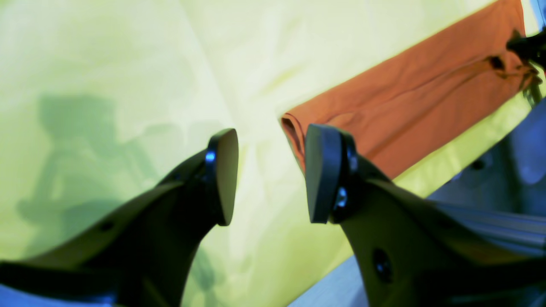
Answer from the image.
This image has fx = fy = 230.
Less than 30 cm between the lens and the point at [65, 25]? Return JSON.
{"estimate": true}

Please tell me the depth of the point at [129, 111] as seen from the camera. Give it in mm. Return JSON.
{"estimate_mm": 189}

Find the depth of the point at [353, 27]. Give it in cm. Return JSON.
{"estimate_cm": 29.2}

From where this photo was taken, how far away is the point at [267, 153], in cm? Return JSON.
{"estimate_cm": 24.4}

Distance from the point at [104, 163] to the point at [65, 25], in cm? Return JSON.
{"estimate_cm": 11.2}

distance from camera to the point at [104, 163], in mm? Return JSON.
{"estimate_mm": 184}

